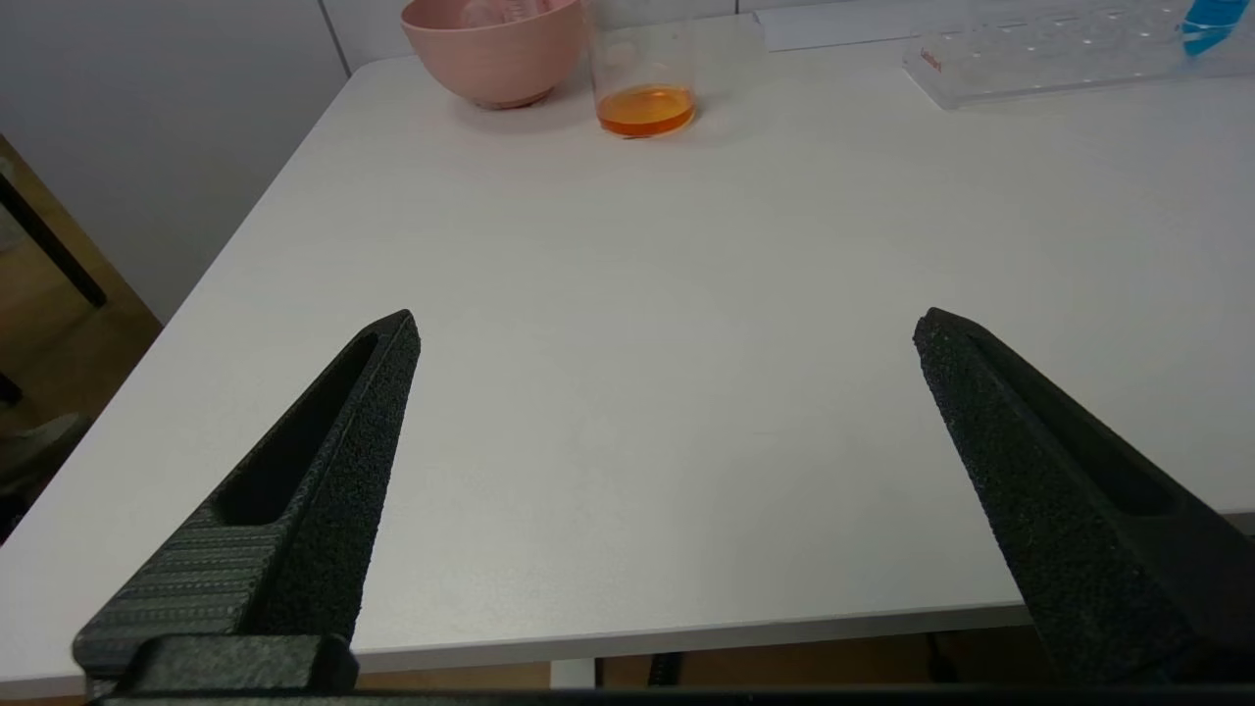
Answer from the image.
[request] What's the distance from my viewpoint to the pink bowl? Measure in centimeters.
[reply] Its depth is about 46 centimetres.
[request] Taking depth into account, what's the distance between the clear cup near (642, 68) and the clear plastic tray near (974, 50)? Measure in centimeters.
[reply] Straight line: 25 centimetres.
